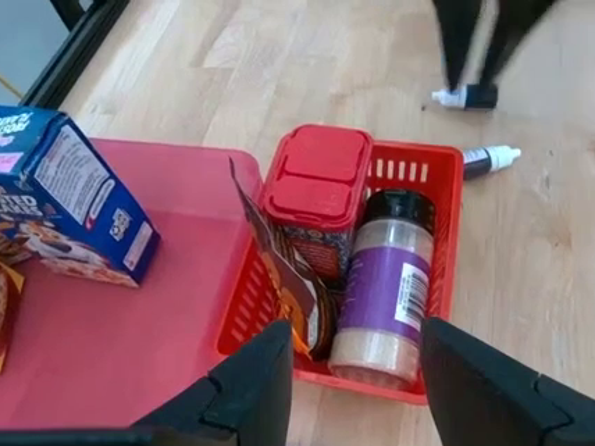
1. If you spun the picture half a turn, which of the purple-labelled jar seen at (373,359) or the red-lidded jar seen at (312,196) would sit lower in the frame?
The red-lidded jar
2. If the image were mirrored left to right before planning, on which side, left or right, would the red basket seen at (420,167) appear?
Left
